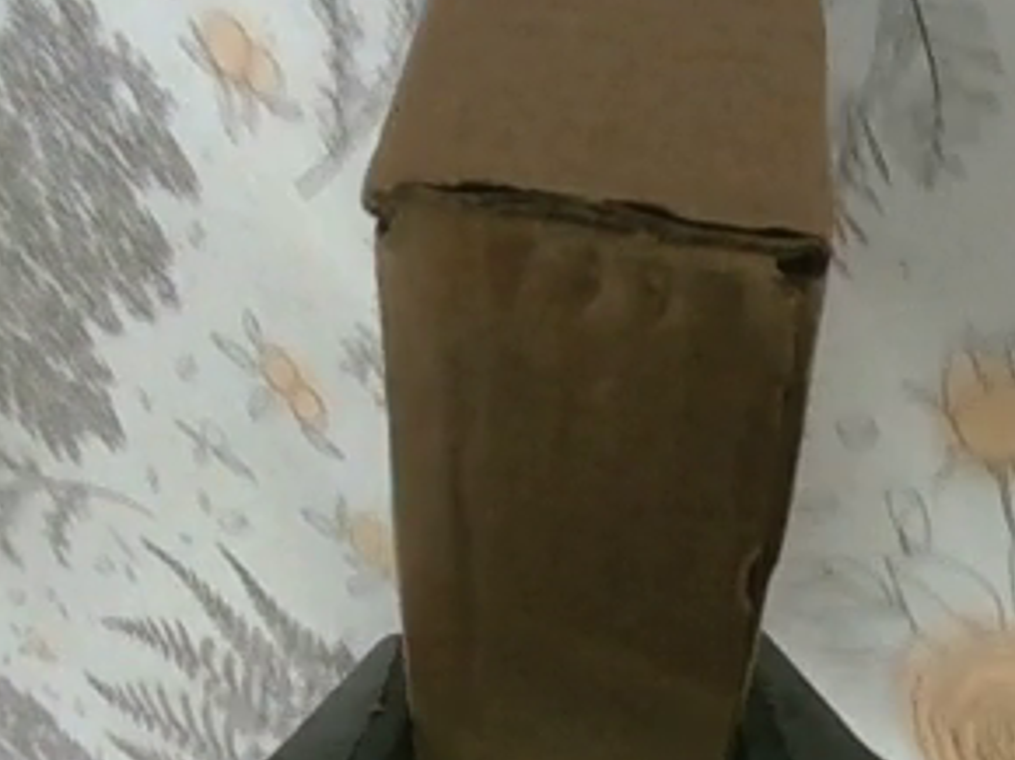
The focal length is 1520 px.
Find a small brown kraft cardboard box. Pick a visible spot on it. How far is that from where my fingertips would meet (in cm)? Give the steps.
Where the fingertips would meet: at (573, 666), depth ≈ 14.9 cm
Small brown kraft cardboard box: at (603, 197), depth ≈ 8.8 cm
Ahead = object depth - fingertip depth = 8.8 - 14.9 = -6.1 cm
Right of the fingertips ≈ 0.2 cm
Down from the fingertips ≈ -3.5 cm
Straight-line distance = √(ahead² + right² + down²) = √((-6.1)² + 0.2² + (-3.5)²) = 7.0 cm
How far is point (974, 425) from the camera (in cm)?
19.7
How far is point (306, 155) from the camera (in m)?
0.24
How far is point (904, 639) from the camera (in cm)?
22.2
